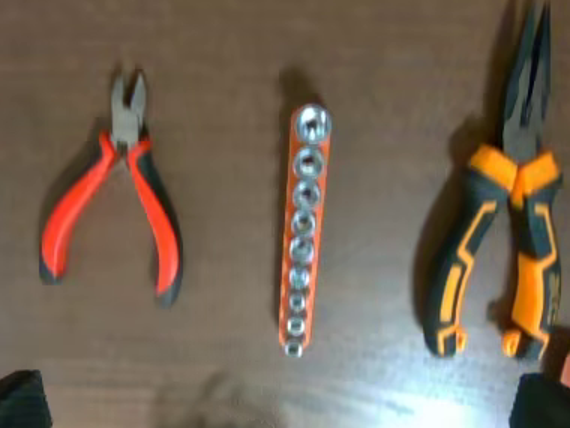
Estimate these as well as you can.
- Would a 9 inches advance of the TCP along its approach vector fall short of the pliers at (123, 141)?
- no
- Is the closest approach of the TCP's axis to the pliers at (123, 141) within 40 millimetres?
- no
